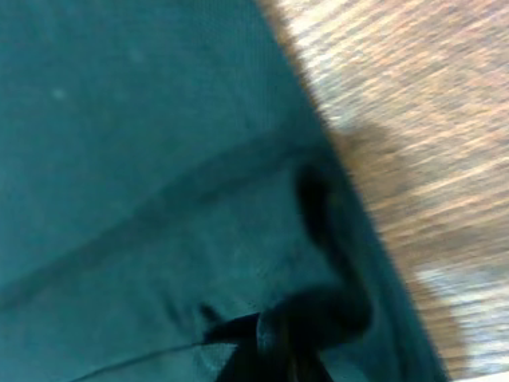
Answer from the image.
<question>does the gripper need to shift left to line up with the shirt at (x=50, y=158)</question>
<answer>yes</answer>
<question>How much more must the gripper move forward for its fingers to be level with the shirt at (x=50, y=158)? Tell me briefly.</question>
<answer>5.4 cm ahead.</answer>
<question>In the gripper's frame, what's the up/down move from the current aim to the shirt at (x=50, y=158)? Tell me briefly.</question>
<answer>Just 2.6 cm up.</answer>
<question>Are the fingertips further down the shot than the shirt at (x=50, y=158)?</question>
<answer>Yes.</answer>
